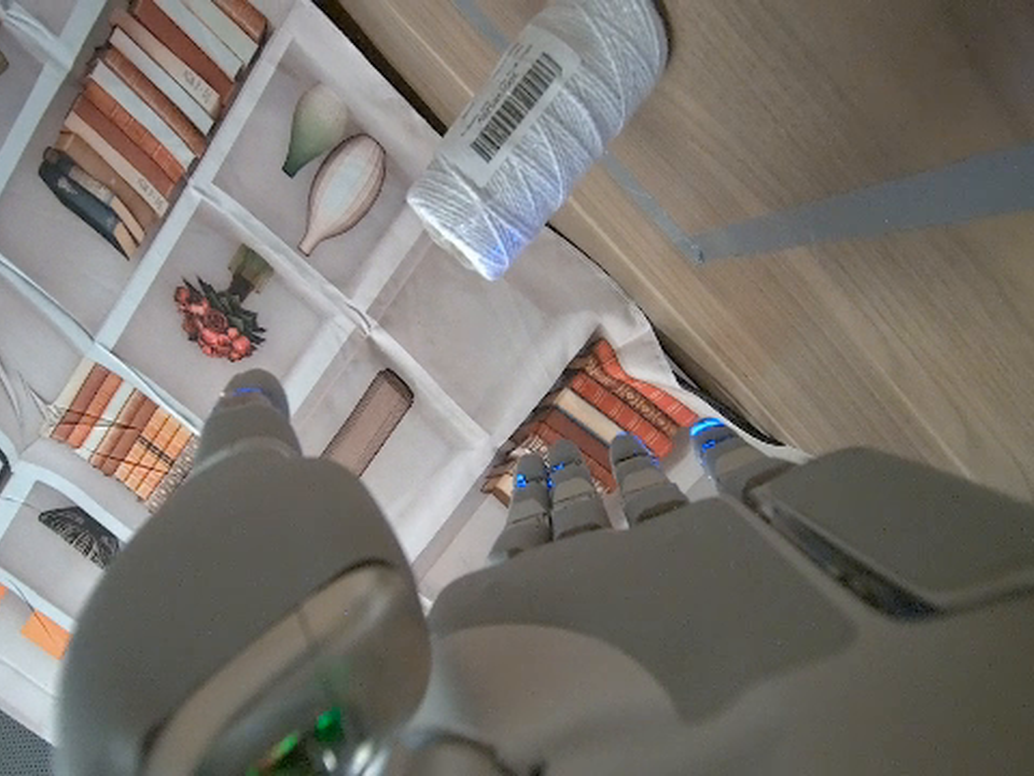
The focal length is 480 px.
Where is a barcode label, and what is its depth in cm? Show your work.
Location: (541, 61)
Endpoints: (487, 88), (534, 123)
Size in pixels = √((534 − 487)² + (123 − 88)²) = 59 px
Actual size ≈ 2.1 cm
Distance = focal length × actual size ÷ size in pixels = 480 × 2.1 ÷ 59 = 17.1 cm
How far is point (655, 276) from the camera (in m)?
0.364
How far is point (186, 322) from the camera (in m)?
0.511
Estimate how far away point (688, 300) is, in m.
0.349
